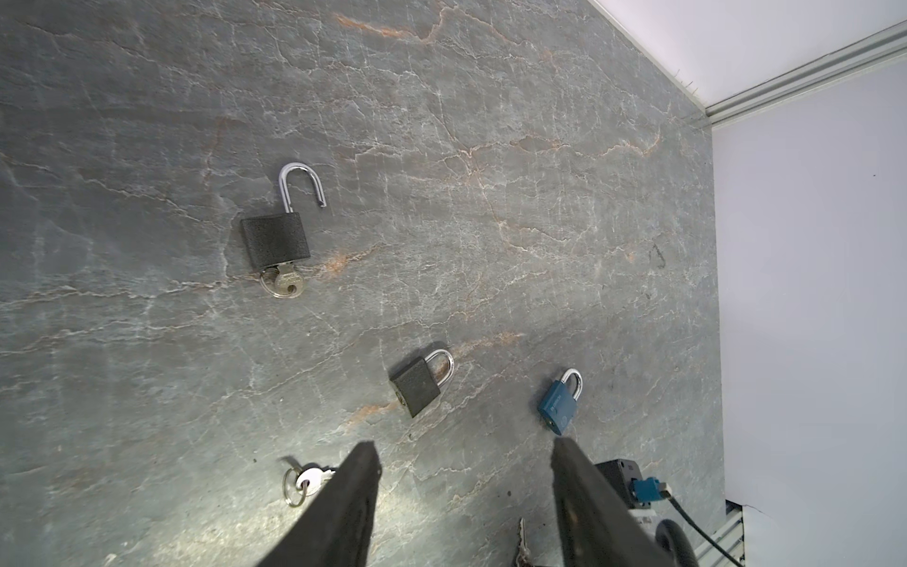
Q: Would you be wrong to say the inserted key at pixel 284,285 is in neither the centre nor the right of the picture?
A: no
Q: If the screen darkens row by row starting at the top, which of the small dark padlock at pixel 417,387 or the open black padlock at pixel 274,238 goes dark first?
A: the open black padlock
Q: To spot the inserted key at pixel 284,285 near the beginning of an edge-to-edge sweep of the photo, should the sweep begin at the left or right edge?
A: left
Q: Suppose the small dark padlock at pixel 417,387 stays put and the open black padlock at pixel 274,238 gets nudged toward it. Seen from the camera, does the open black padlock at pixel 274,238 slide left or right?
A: right
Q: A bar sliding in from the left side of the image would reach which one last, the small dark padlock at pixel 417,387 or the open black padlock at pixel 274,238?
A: the small dark padlock
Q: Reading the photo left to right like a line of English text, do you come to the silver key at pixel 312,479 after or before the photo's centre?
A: before
